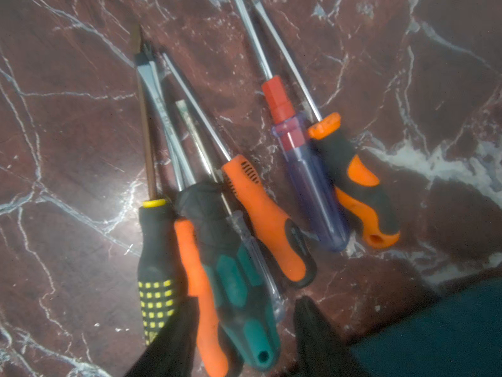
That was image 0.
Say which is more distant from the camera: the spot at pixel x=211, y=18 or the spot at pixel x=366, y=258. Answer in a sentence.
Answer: Between the spot at pixel x=211, y=18 and the spot at pixel x=366, y=258, the more distant from the lens is the spot at pixel x=366, y=258.
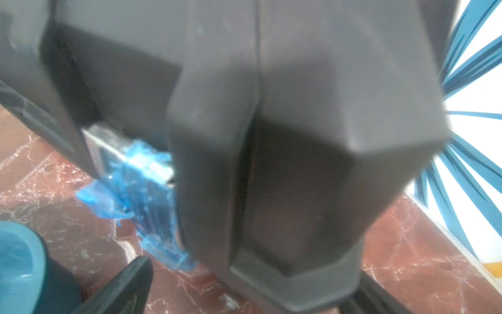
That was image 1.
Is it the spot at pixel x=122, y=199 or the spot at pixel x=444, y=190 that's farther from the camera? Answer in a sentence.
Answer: In terms of distance to the camera, between the spot at pixel x=122, y=199 and the spot at pixel x=444, y=190 the larger belongs to the spot at pixel x=444, y=190.
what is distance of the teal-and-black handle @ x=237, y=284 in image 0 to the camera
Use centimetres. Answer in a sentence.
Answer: The teal-and-black handle @ x=237, y=284 in image 0 appears at a camera distance of 10.6 centimeters.
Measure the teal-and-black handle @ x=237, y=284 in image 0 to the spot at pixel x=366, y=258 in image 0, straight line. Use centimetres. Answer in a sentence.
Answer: Going straight from the teal-and-black handle @ x=237, y=284 in image 0 to the spot at pixel x=366, y=258 in image 0 covers 9.8 centimeters.
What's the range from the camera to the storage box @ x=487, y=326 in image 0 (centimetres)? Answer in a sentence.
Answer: The storage box @ x=487, y=326 in image 0 lies at roughly 12.3 centimeters from the camera.
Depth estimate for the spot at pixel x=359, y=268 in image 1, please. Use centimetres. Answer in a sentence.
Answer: Along the camera's viewing axis, the spot at pixel x=359, y=268 in image 1 is 6.9 centimeters out.
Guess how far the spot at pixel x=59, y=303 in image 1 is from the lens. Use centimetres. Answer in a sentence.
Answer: In camera coordinates, the spot at pixel x=59, y=303 in image 1 has a depth of 10.8 centimeters.
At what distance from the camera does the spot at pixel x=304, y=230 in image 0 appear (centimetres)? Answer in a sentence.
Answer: Seen from the camera, the spot at pixel x=304, y=230 in image 0 lies at a depth of 14.5 centimeters.
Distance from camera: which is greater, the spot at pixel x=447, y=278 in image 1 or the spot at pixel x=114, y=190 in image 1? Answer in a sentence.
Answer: In terms of distance to the camera, between the spot at pixel x=447, y=278 in image 1 and the spot at pixel x=114, y=190 in image 1 the larger belongs to the spot at pixel x=447, y=278 in image 1.
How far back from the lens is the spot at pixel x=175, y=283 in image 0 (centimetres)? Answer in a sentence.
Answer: From where the picture was taken, the spot at pixel x=175, y=283 in image 0 is about 12.4 centimeters away.
